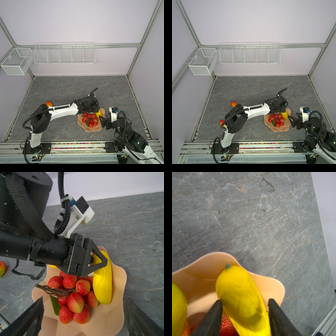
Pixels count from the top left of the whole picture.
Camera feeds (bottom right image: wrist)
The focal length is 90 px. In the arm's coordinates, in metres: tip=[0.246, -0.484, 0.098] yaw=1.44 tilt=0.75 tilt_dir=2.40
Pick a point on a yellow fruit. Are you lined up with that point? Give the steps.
Yellow fruit: at (242, 300)
Spot straight below the gripper: (242, 306)
Error right in the image ≈ -0.003 m
Error up in the image ≈ 0.007 m
Image right, in the arm's axes = (cos(yaw), sin(yaw)) = (cos(1.44), sin(1.44)) = (0.130, 0.991)
Image up, in the arm's axes = (-sin(yaw), cos(yaw)) = (-0.991, 0.130)
Move = error right × image right + error up × image up = -0.003 × (0.130, 0.991) + 0.007 × (-0.991, 0.130) = (-0.007, -0.002) m
New position = tip + move = (0.246, -0.484) + (-0.007, -0.002) = (0.239, -0.486) m
Distance to move = √((-0.007)² + (-0.002)²) = 0.007 m
Lined up (within 0.02 m)? 0.007 < 0.02, so yes
